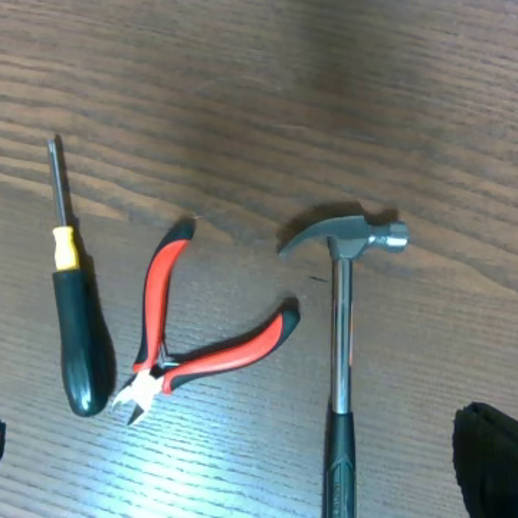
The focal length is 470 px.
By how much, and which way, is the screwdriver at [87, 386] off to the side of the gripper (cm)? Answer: left: 7.2
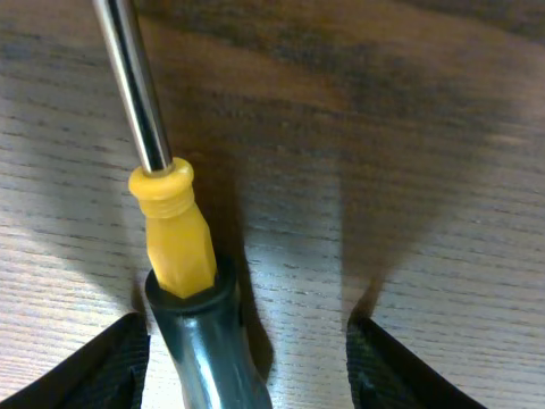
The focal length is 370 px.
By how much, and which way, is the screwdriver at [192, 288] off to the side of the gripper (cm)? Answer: left: 1.0
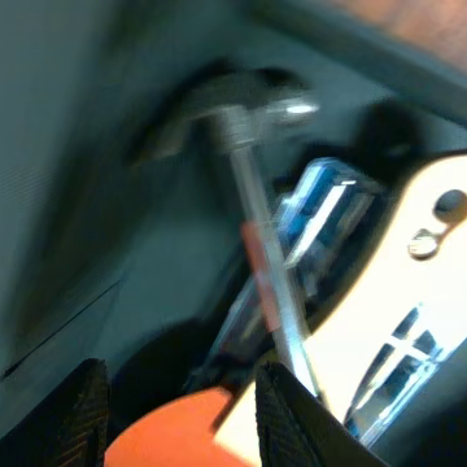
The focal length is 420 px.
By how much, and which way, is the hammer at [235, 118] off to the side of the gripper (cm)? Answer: right: 1.7
